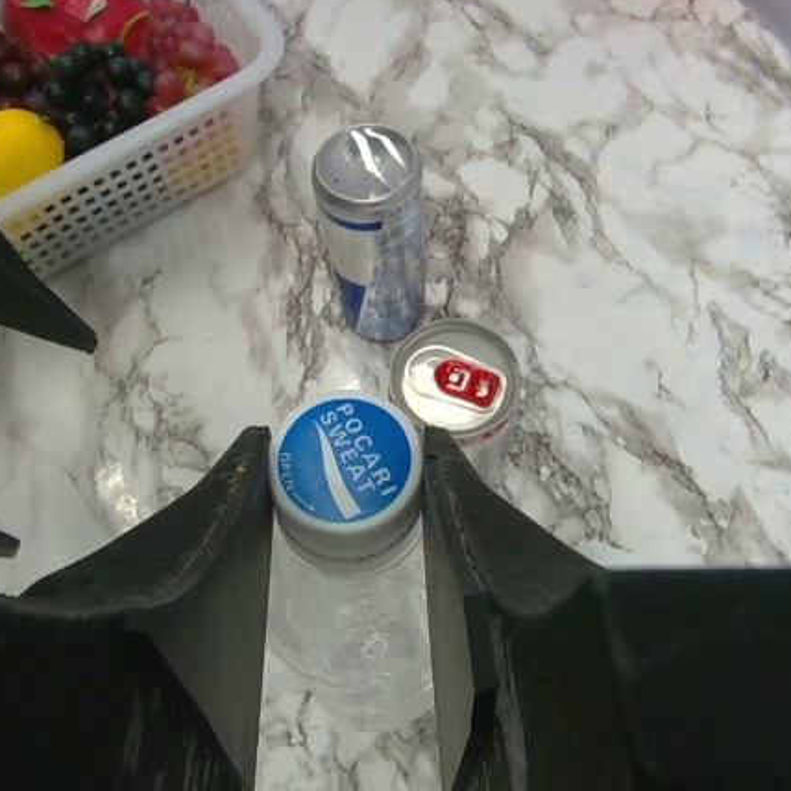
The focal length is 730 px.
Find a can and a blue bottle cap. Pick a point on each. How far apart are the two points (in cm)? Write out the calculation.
Can: pixel (368, 172), depth ~ 32.5 cm
Blue bottle cap: pixel (344, 457), depth ~ 12.9 cm
Offset in the image plane ~ 9.8 cm
Depth offset = 32.5 - 12.9 = 19.6 cm
Distance = sqrt(offset in the image plane**2 + depth offset**2) = sqrt(9.8**2 + 19.6**2) = 21.9 cm
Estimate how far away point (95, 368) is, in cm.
44.9
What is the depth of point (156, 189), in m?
0.459
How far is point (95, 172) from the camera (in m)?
0.390
